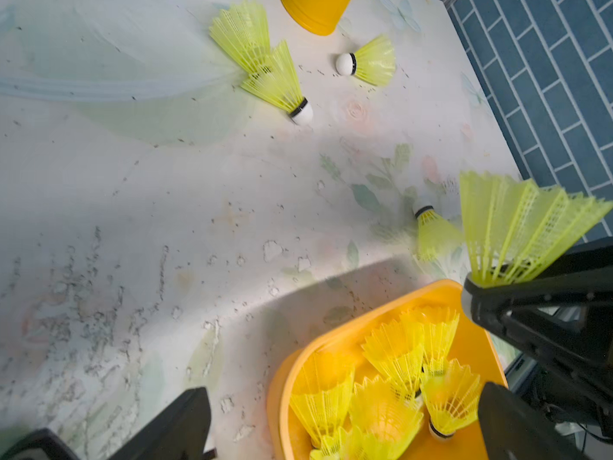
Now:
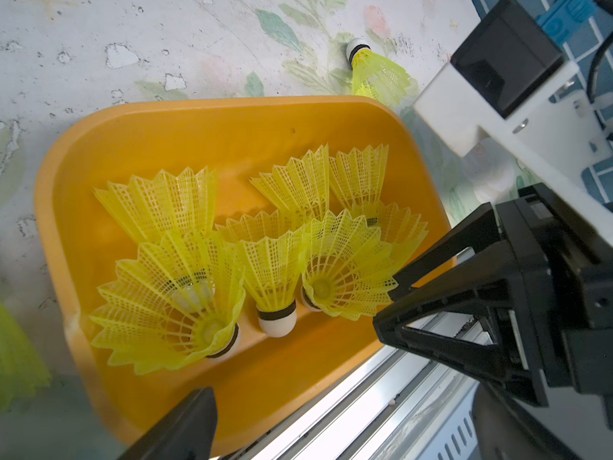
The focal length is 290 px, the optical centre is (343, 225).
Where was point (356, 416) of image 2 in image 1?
out of view
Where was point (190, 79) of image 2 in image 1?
[313, 258]
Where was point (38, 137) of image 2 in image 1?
[228, 330]
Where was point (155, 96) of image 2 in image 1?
[293, 278]
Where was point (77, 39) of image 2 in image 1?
[247, 243]
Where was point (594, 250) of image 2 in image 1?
moved
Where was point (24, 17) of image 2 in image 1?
[219, 235]
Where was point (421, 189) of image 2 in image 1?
[483, 349]
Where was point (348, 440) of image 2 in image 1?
out of view
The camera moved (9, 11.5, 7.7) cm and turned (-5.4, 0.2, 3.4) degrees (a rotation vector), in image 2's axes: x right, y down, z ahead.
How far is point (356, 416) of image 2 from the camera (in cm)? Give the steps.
In image 1: out of view, so can't triangulate
Estimated depth ≈ 23.4 cm
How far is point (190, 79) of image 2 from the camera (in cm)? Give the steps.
In image 1: (313, 258)
Lens distortion: small, but non-square pixels can throw off triangulation
Estimated depth ≈ 23.2 cm
